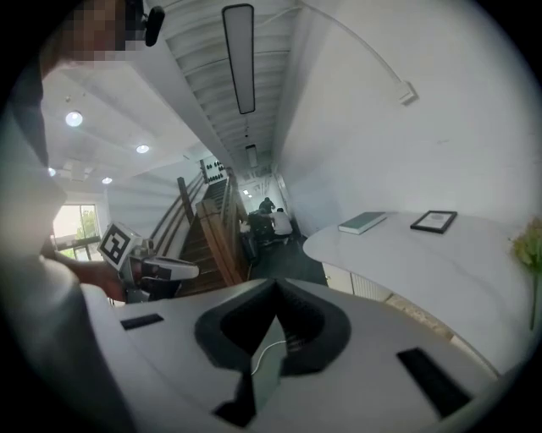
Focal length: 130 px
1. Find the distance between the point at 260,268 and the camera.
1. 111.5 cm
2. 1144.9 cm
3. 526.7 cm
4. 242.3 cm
4.
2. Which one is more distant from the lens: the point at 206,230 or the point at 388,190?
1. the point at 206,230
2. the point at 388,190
1.
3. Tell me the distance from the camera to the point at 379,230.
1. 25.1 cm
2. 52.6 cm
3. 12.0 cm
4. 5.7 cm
2.
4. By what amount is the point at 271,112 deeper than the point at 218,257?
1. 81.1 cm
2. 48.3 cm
1.
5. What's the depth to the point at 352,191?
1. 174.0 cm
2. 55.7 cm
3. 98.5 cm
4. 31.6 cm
3.
